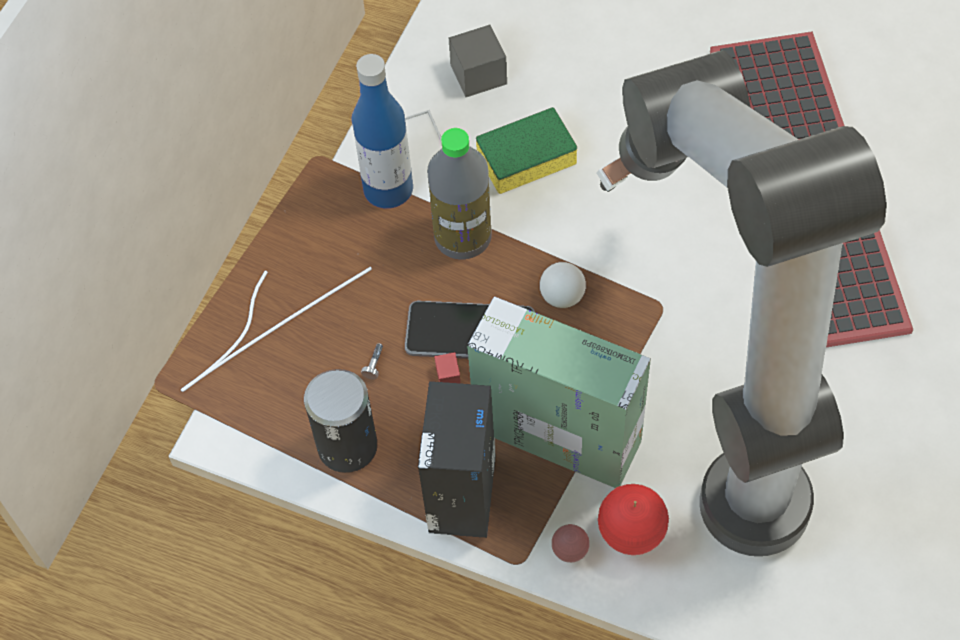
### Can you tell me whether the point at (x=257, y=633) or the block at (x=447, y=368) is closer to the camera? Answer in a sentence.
The block at (x=447, y=368) sits closer.

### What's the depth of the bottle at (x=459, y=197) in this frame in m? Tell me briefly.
Roughly 1.82 metres.

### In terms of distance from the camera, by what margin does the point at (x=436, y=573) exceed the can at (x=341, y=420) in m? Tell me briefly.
Around 0.71 metres, I think.

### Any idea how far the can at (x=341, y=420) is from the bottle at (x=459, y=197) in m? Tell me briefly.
0.29 metres or so.

